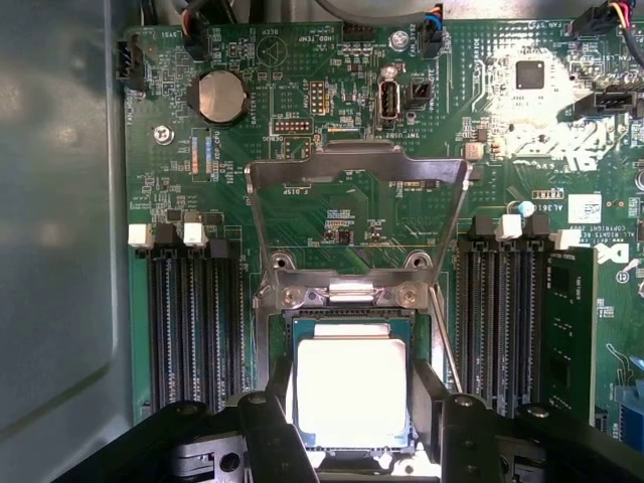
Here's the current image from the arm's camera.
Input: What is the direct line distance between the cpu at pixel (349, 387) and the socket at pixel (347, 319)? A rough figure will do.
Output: 1 inch
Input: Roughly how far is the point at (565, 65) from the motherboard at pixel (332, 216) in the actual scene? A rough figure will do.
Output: 4 inches
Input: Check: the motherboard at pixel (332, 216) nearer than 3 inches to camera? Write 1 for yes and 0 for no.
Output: 0
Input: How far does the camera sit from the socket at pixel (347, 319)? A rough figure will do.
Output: 6 inches
